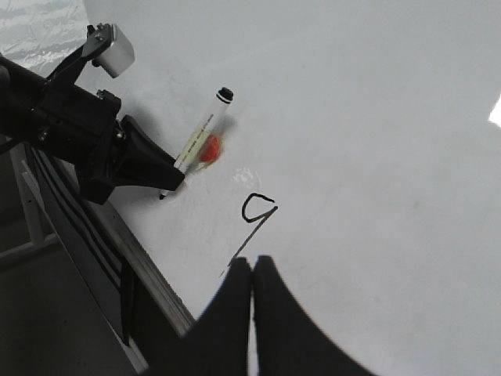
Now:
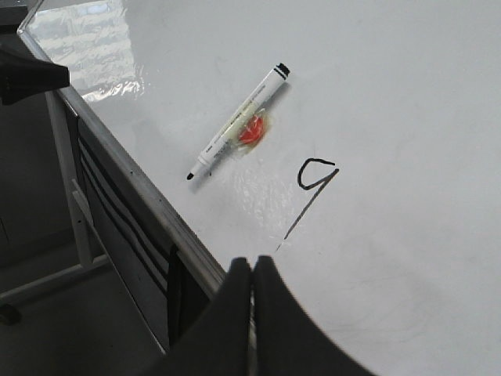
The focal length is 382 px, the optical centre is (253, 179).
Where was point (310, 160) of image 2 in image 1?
[253, 195]
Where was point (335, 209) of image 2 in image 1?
[272, 244]
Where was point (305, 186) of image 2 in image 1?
[248, 219]
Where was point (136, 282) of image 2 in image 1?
[90, 272]
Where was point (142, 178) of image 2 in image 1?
hidden
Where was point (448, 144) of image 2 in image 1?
[367, 197]
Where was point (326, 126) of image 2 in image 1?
[269, 164]
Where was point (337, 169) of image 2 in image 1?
[276, 206]
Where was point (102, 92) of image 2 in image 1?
hidden
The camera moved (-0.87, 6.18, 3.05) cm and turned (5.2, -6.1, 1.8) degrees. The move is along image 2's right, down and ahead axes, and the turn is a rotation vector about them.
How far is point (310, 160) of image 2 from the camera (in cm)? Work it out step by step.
Same point in image 1: (253, 195)
Lens distortion: small
With the camera's turn undone = (253, 195) rotated by (-5.2, 6.1, -1.8) degrees = (295, 230)
Disparity in y = 230 − 160 = 70 px
Pixels from centre = 230 − 179 = 51 px
Depth = (focal length × move down − pixels from centre × move ahead) / disparity = (382 × 6.18 − 51 × 3.05) / 70 = (2360.76 − 155.55) / 70 = 2205.21 / 70 = 31.5 cm
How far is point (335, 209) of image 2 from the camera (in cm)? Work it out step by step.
Same point in image 1: (272, 244)
Lens distortion: small
With the camera's turn undone = (272, 244) rotated by (-5.2, 6.1, -1.8) degrees = (317, 280)
Disparity in y = 280 − 209 = 71 px
Pixels from centre = 280 − 179 = 101 px
Depth = (focal length × move down − pixels from centre × move ahead) / disparity = (382 × 6.18 − 101 × 3.05) / 71 = (2360.76 − 308.05) / 71 = 2052.71 / 71 = 28.9 cm
